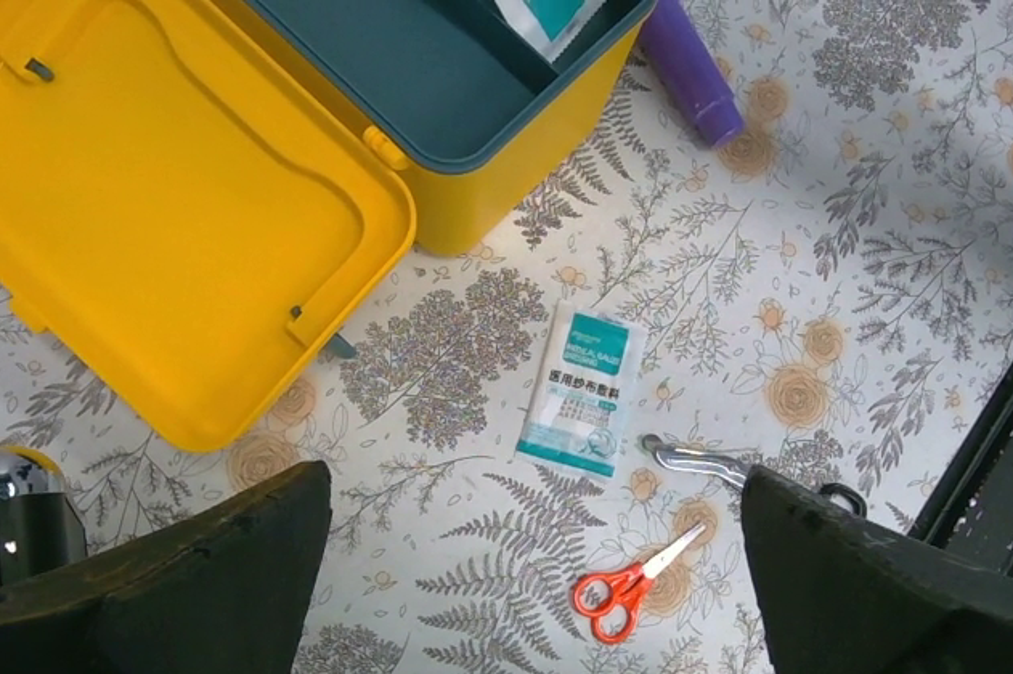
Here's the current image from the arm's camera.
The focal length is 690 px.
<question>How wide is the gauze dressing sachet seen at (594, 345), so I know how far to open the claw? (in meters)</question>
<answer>About 0.059m.</answer>
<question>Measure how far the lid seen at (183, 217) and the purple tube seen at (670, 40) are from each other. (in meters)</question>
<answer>Around 0.311m, point to point.</answer>
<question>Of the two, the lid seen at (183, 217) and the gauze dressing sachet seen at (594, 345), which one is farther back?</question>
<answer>That would be the gauze dressing sachet.</answer>
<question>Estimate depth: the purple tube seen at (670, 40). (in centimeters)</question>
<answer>Estimated at 43.9cm.</answer>
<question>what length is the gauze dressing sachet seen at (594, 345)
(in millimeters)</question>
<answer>I'd say 98mm.</answer>
